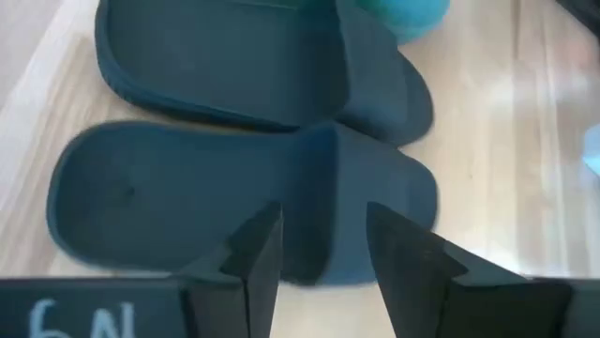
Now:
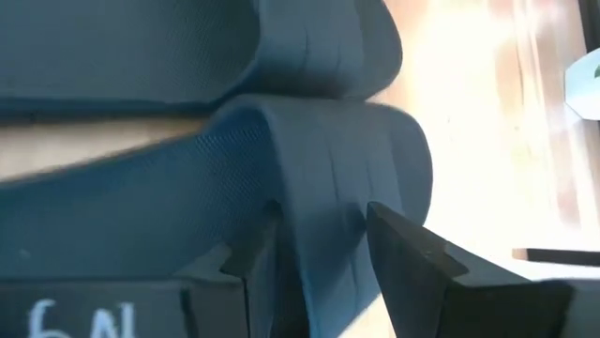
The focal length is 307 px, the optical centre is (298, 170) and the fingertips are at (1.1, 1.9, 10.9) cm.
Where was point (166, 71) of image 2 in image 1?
[287, 108]
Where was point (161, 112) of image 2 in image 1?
[279, 131]
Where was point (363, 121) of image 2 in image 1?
[393, 162]
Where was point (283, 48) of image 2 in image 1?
[360, 104]
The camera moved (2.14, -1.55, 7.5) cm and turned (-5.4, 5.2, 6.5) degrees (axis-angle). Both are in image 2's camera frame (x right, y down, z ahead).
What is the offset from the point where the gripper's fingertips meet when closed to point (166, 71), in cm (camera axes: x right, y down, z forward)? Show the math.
Same point in image 1: (287, 108)
Lens distortion: small
Without the rotation = (287, 108) rotated by (5.4, -5.2, -6.5) degrees = (249, 80)
Shift in x = 249 - 166 = 83 px
Pixels from centre = 249 - 298 = -49 px
Depth = (focal length * move right - pixels from centre * move ahead) / shift = (307 * 2.14 - (-49) * 7.5) / 83 = (656.98 - (-367.5)) / 83 = 1024.48 / 83 = 12.3 cm
Right of the camera = (x - centre x) * depth / focal length = (166 - 298) * 12.3 / 307 = -5.3 cm
Down from the camera = (y - centre y) * depth / focal length = (71 - 170) * 12.3 / 307 = -4.0 cm
Offset = (right, down, depth) - fingertips = (-5.3, -4.0, 12.3) - (1.1, 1.9, 10.9) = (-6.4, -5.9, 1.4) cm
Between the fingers? no
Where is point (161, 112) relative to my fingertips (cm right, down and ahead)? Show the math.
Same point in image 1: (279, 131)
Lens distortion: small
Without the rotation = (279, 131) rotated by (5.4, -5.2, -6.5) degrees = (244, 105)
Shift in x = 244 - 161 = 83 px
Pixels from centre = 244 - 298 = -54 px
Depth = (focal length * move right - pixels from centre * move ahead) / shift = (307 * 2.14 - (-54) * 7.5) / 83 = (656.98 - (-405)) / 83 = 1061.98 / 83 = 12.8 cm
Right of the camera = (x - centre x) * depth / focal length = (161 - 298) * 12.8 / 307 = -5.7 cm
Down from the camera = (y - centre y) * depth / focal length = (112 - 170) * 12.8 / 307 = -2.4 cm
Offset = (right, down, depth) - fingertips = (-5.7, -2.4, 12.8) - (1.1, 1.9, 10.9) = (-6.8, -4.3, 1.9) cm
Between the fingers? no
